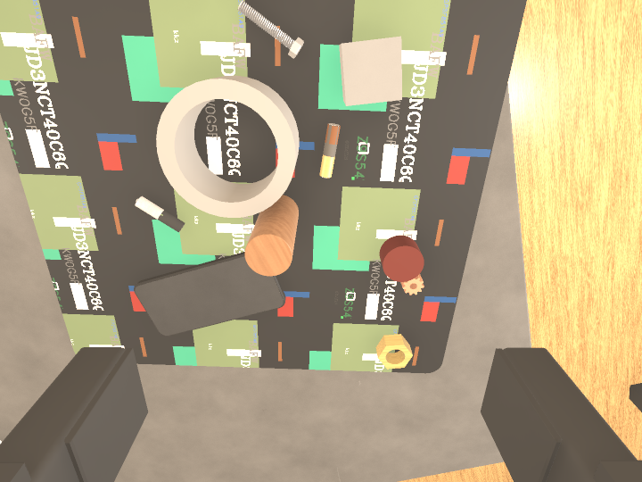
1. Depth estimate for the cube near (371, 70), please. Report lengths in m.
About 0.264 metres.
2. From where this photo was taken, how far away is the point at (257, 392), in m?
About 0.455 metres.
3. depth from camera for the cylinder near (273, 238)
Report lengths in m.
About 0.269 metres.
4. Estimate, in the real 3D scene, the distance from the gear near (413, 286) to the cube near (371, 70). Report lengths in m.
About 0.201 metres.
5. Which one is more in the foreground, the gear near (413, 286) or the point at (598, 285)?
The gear near (413, 286).
